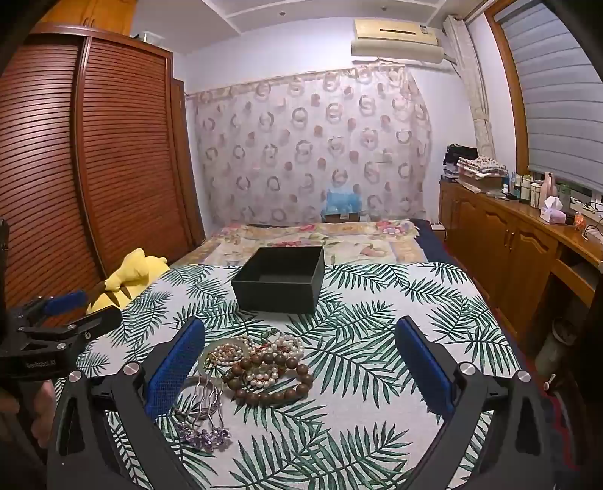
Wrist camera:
The estimated depth of the surface at 190,256 from the camera is one hundred twenty-three centimetres.
As far as I can tell, the surface at 266,205 is two hundred thirty-two centimetres from the camera.
Given the surface at 330,410 and the surface at 209,276, the farther one from the lens is the surface at 209,276.
Comparing how far the surface at 321,273 and the surface at 222,84 are from the camera, the nearer is the surface at 321,273.
The estimated depth of the surface at 297,217 from the camera is two hundred thirty-three centimetres.
